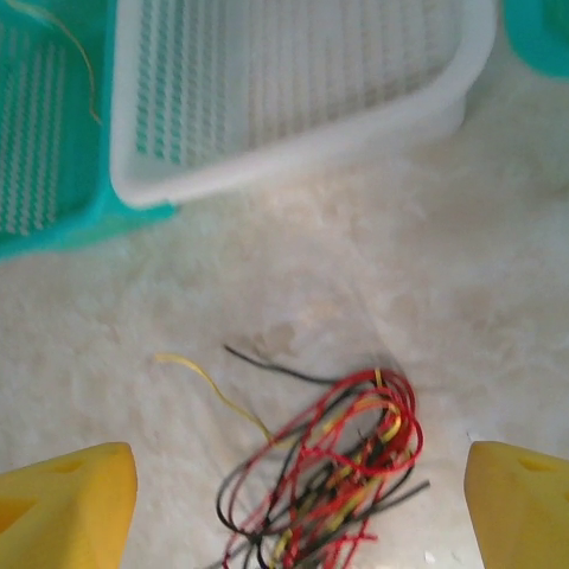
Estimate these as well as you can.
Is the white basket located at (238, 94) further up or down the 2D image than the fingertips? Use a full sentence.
The white basket located at (238, 94) is further up in the 2D image.
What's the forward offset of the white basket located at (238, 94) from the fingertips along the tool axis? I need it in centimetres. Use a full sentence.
Ignoring sideways offset, the white basket located at (238, 94) is ahead of the fingertips along the gripper's pointing direction by 37.5 cm.
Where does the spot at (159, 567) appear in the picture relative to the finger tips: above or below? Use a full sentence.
In the picture, the spot at (159, 567) is below the finger tips.
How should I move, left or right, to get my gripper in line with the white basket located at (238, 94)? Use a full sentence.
Aligning the TCP with the white basket located at (238, 94) requires a shift to the left.
